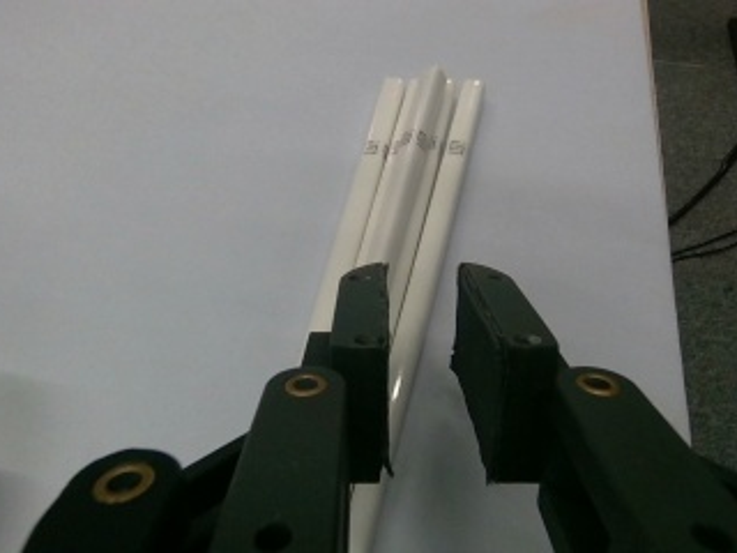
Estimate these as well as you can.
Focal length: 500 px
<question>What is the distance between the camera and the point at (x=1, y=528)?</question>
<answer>11.1 cm</answer>
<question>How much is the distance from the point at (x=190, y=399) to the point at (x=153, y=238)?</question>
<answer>5.2 cm</answer>
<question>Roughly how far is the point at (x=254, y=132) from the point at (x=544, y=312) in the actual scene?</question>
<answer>10.7 cm</answer>
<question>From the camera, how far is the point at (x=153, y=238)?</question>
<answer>14.7 cm</answer>
